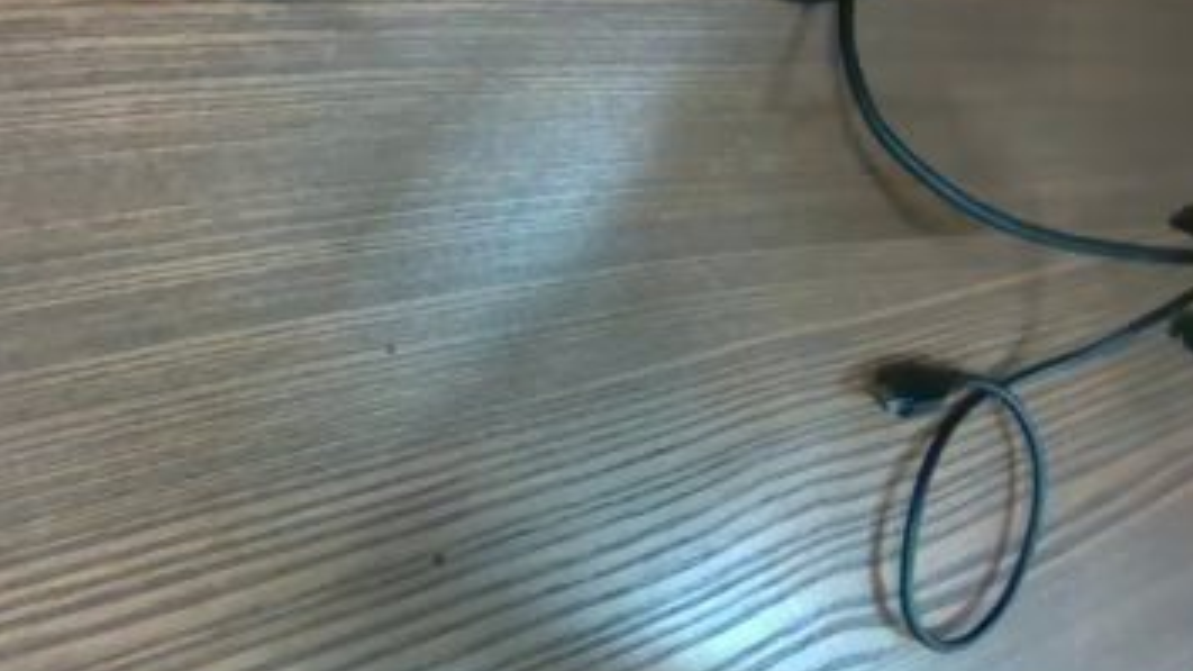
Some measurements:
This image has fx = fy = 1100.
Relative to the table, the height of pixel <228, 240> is 0 centimeters.
